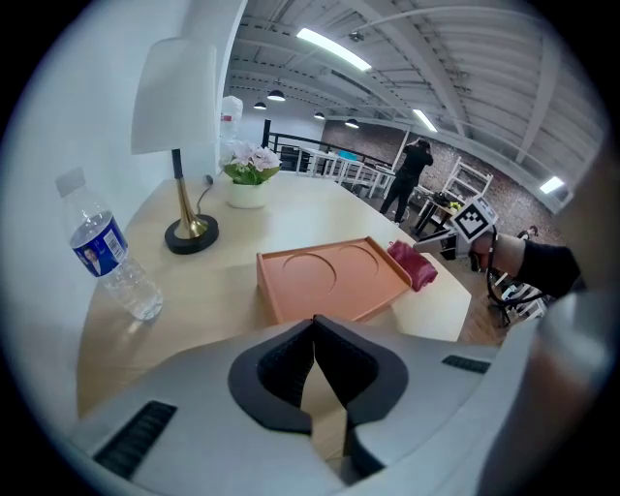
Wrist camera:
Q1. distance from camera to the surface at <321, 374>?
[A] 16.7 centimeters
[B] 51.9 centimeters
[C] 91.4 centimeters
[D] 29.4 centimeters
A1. A

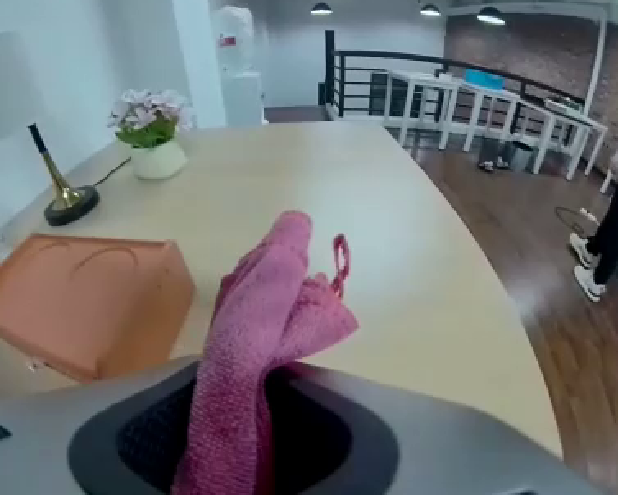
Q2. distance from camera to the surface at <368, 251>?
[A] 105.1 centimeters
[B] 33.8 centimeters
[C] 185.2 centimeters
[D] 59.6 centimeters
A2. B

